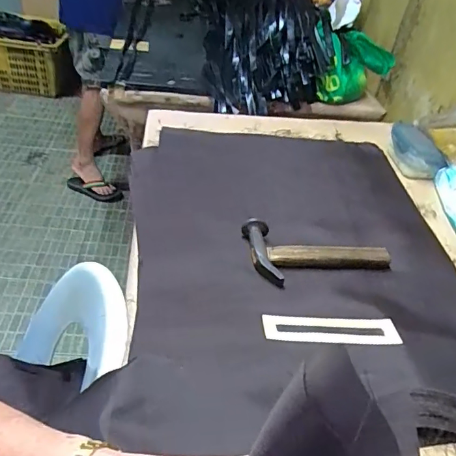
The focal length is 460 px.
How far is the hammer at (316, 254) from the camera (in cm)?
66.2
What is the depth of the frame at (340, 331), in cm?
55.3
